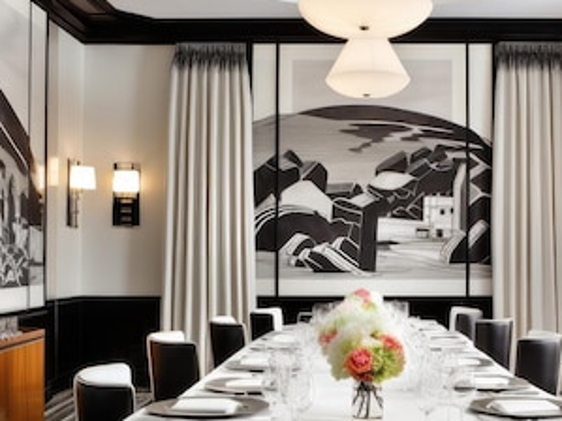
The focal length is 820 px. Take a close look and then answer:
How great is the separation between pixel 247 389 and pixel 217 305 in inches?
177

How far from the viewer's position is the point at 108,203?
811cm

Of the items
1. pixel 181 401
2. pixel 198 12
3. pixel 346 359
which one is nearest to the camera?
pixel 346 359

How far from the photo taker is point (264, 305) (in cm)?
772

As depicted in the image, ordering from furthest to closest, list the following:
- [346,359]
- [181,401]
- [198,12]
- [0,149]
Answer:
[198,12] → [0,149] → [181,401] → [346,359]

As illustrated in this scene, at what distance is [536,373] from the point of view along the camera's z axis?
4.32m

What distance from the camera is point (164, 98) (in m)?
8.10

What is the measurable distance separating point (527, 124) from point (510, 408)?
17.6ft

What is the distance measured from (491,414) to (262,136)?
551cm

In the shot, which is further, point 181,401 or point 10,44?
point 10,44

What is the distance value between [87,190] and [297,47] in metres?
2.42

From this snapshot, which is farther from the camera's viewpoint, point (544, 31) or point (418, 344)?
point (544, 31)

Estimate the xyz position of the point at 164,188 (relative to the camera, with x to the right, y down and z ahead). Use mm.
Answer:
(-1110, -201, 8069)

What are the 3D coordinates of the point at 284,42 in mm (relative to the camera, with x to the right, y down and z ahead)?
(46, -1582, 7879)

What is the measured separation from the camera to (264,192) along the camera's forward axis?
785 centimetres

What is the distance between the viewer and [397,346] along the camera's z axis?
2.40 meters

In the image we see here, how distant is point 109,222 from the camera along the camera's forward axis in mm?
8093

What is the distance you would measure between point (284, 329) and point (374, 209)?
260 cm

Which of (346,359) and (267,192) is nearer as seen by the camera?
(346,359)

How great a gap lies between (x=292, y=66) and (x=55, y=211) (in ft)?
8.31

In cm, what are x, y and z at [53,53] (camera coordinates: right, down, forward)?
(-194, -134, 738)

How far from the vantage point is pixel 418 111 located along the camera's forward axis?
776 centimetres

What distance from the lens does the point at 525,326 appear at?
24.2ft
